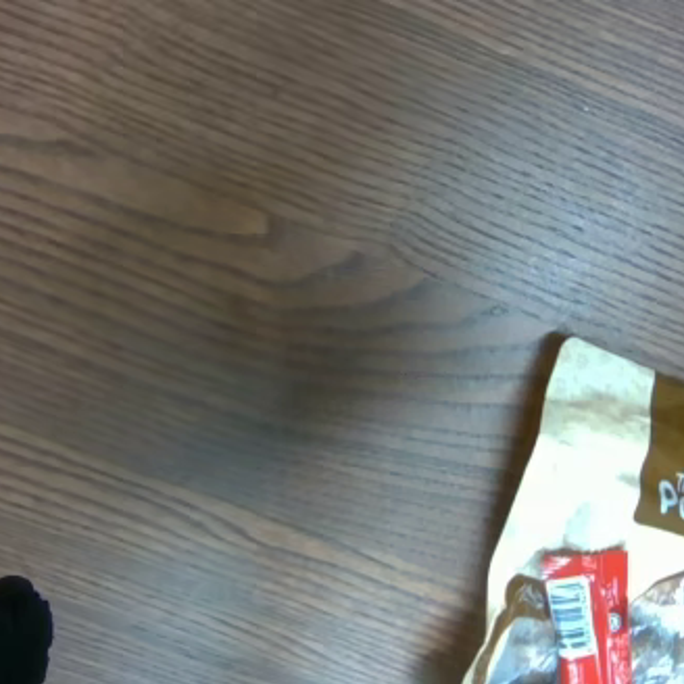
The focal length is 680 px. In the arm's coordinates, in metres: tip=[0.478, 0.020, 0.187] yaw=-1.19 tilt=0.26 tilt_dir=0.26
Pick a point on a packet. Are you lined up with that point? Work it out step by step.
Packet: pixel (674, 478)
Going straight down, the gripper lands at: (377, 367)
Gap right in the picture ≈ 0.116 m
Gap up in the picture ≈ -0.038 m
Picture right, in the arm's axes = (cos(yaw), sin(yaw)) = (cos(-1.19), sin(-1.19)) = (0.372, -0.928)
Picture up, in the arm's axes = (-sin(yaw), cos(yaw)) = (0.928, 0.372)
Move = gap right · picture right + gap up · picture up = 0.116 · (0.372, -0.928) + (-0.038) · (0.928, 0.372) = (0.008, -0.122) m
New position = tip + move = (0.478, 0.020) + (0.008, -0.122) = (0.486, -0.102) m
Distance to move = √(0.008² + (-0.122)²) = 0.122 m
Lined up (within 0.02 m)? 0.122 ≥ 0.02, so no
